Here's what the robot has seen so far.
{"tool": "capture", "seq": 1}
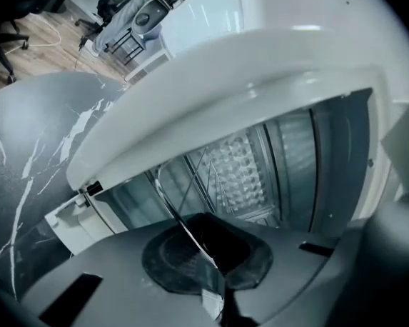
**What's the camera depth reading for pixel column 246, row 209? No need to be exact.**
The depth is 33 centimeters.

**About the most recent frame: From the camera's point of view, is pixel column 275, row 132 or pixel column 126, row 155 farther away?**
I'd go with pixel column 275, row 132.

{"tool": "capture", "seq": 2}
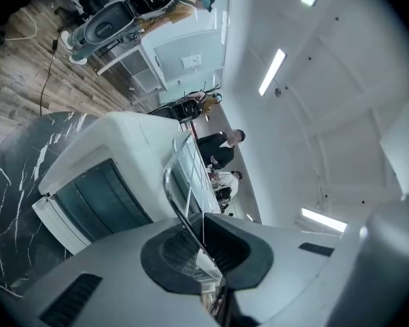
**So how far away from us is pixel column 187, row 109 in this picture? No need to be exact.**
I'd estimate 144 centimeters.

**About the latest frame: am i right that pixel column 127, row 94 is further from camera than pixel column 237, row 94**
No

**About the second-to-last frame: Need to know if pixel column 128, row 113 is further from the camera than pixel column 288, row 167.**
No

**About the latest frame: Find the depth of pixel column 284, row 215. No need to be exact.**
301 centimeters.

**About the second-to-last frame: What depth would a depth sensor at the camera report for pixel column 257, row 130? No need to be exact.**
It's about 24 centimeters away.

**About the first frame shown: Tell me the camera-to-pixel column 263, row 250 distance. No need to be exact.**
Somewhere near 5 centimeters.

